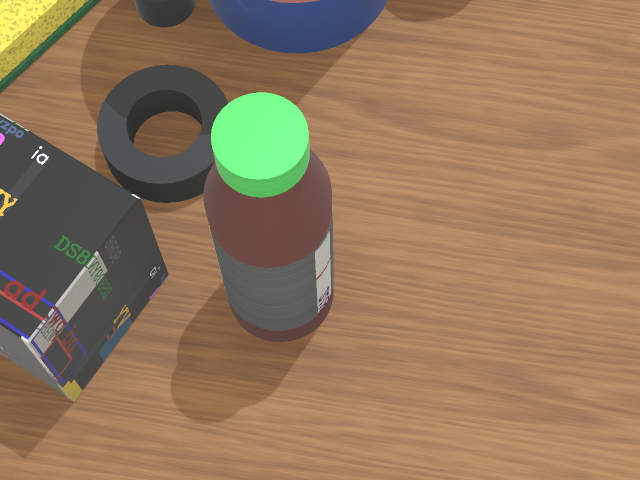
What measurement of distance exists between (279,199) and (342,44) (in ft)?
0.587

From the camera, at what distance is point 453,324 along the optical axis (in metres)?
0.491

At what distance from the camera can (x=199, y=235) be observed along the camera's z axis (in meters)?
0.508

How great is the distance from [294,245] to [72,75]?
0.615 feet

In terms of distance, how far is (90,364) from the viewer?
0.474m

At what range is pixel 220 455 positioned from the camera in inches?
18.57

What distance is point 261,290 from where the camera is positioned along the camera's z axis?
0.434 meters

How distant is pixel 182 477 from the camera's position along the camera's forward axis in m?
0.469

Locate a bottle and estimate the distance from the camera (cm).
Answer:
(270, 218), 38.8 cm

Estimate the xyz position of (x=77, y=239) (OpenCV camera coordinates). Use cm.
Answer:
(-8.5, 0.0, 42.4)

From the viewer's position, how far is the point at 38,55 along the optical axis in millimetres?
540

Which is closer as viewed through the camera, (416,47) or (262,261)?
(262,261)

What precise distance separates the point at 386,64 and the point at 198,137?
0.094 meters

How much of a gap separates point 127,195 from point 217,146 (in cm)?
7.3

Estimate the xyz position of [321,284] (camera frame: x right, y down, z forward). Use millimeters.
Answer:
(1, 17, 452)

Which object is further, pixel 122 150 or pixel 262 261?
pixel 122 150

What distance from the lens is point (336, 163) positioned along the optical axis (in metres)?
0.520

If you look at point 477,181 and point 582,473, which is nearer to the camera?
point 582,473
